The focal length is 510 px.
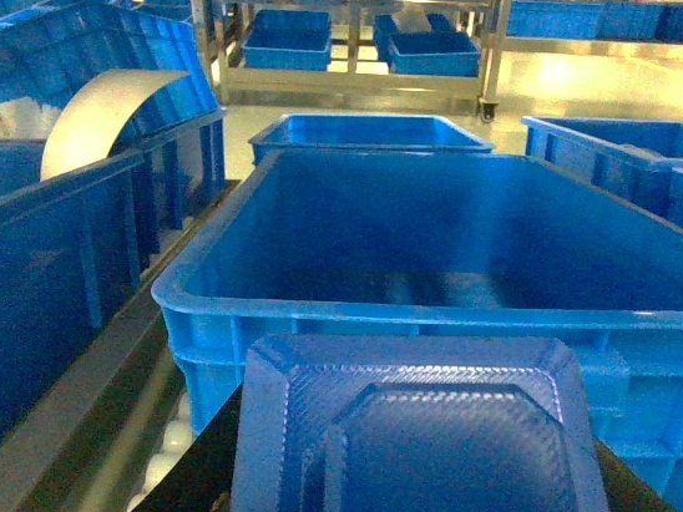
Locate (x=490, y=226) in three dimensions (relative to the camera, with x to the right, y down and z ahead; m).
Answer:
(0.188, -0.038, 0.630)

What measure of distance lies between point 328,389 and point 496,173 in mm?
589

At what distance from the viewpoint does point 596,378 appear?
0.209 m

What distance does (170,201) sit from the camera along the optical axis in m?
0.753

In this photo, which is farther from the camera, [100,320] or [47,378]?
[100,320]

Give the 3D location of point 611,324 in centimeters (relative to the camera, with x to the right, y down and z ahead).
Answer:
(11.3, 2.9, 20.7)

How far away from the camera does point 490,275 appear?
2.096 ft

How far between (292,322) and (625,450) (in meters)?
0.177

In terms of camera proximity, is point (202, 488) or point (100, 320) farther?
point (100, 320)

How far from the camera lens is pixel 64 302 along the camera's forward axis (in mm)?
448

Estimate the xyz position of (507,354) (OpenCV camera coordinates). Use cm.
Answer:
(2.3, 1.3, 6.7)

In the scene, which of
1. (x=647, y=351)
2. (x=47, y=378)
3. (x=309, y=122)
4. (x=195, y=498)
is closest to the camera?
(x=195, y=498)

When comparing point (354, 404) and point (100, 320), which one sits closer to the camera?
point (354, 404)

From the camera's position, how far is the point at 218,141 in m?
1.011

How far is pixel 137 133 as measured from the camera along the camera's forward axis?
0.646 m

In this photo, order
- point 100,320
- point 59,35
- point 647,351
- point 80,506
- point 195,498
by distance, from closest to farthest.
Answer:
point 195,498 → point 647,351 → point 80,506 → point 100,320 → point 59,35

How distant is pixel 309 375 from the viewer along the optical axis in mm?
65

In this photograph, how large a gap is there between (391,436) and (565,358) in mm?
26

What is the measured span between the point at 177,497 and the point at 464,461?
0.035 m

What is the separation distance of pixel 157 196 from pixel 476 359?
2.266 ft

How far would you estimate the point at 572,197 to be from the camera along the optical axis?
481mm

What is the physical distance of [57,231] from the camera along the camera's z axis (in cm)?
42.9

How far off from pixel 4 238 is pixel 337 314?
0.283 meters
